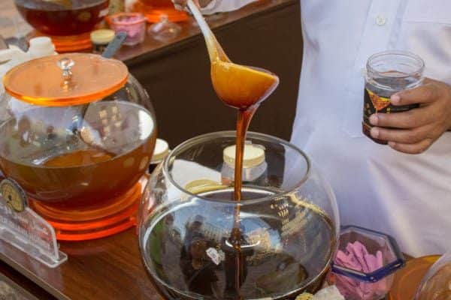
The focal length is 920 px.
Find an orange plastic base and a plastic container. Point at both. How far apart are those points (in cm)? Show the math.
Orange plastic base: pixel (93, 217), depth ≈ 151.8 cm
Plastic container: pixel (129, 26), depth ≈ 246.8 cm
Difference in the image plane ≈ 44.3 cm
Depth difference = 246.8 - 151.8 = 95.0 cm
Distance = sqrt(difference in the image plane^2 + depth difference^2) = sqrt(44.3^2 + 95.0^2) = 104.8 cm
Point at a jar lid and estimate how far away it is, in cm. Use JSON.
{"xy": [248, 157], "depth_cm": 139.5}
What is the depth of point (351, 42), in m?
1.691
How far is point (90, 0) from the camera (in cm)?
244.7
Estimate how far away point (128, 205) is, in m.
1.552
